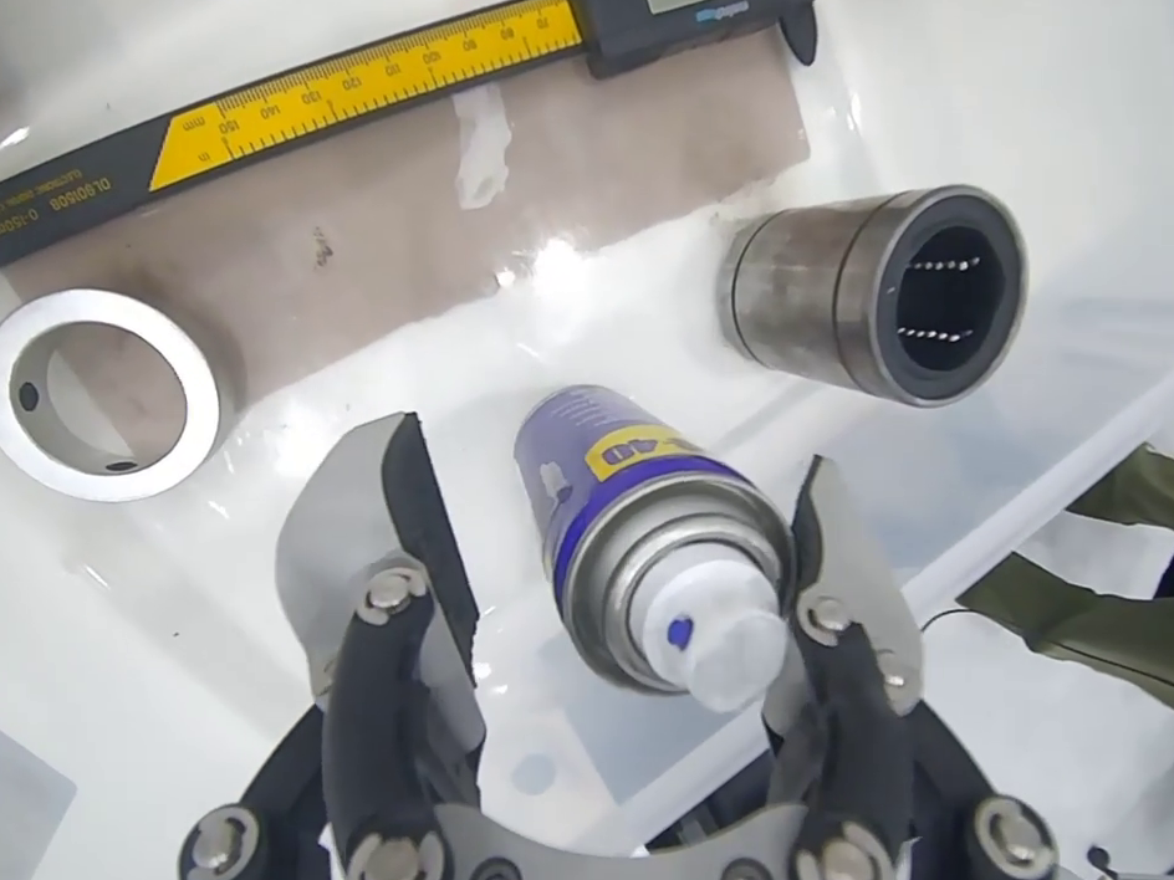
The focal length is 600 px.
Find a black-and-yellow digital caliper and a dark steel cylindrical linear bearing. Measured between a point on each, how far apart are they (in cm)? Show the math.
Black-and-yellow digital caliper: at (383, 77), depth: about 14.0 cm
Dark steel cylindrical linear bearing: at (835, 295), depth: about 14.0 cm
Offset in the image plane: about 12.1 cm
Depth offset = 14.0 - 14.0 = 0.0 cm
Distance = sqrt(offset in the image plane^2 + depth offset^2) = sqrt(12.1^2 + 0.0^2) = 12.1 cm
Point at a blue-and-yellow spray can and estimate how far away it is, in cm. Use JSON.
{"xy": [622, 538], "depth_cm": 10.1}
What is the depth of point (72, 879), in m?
0.172
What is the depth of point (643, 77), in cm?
16.7
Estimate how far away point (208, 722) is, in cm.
17.5
